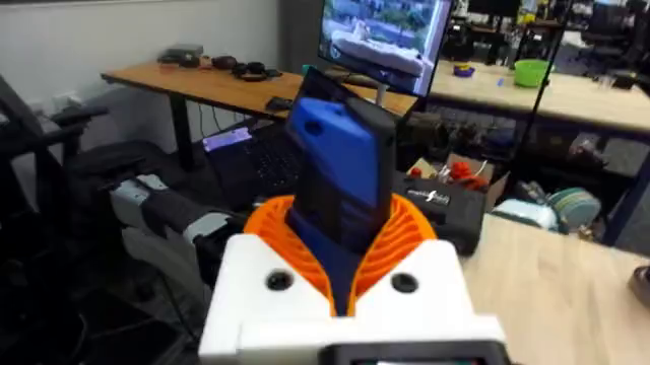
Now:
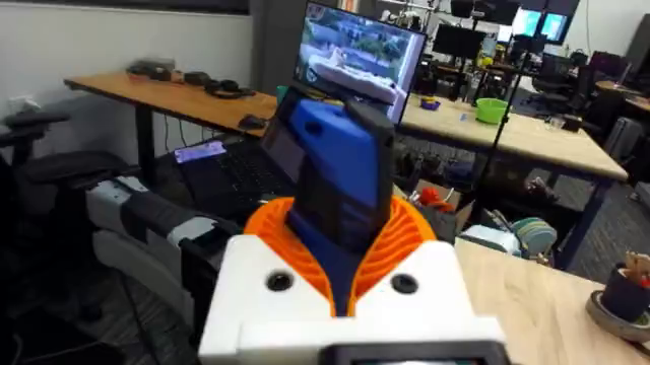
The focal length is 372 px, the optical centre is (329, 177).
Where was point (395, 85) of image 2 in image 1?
[421, 56]
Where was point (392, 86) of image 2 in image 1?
[418, 57]
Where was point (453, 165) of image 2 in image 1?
[492, 133]
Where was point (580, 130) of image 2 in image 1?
[634, 87]
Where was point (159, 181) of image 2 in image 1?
[196, 166]
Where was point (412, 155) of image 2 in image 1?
[447, 125]
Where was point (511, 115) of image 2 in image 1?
[553, 76]
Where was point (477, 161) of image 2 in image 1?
[518, 128]
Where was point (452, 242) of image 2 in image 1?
[478, 223]
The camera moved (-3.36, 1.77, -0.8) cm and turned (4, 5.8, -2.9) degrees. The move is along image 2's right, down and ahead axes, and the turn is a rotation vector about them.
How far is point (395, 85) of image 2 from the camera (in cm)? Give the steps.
In image 1: (421, 56)
Lens distortion: small
Corrected for the turn = (421, 56) rotated by (-4, -5.8, 2.9) degrees = (386, 90)
Shift in x = 386 − 395 = -9 px, too small to triangulate
Depth ≈ 143.7 cm
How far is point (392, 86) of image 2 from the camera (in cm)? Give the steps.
In image 1: (418, 57)
Lens distortion: small
Corrected for the turn = (418, 57) rotated by (-4, -5.8, 2.9) degrees = (383, 91)
Shift in x = 383 − 392 = -9 px, too small to triangulate
Depth ≈ 144.8 cm
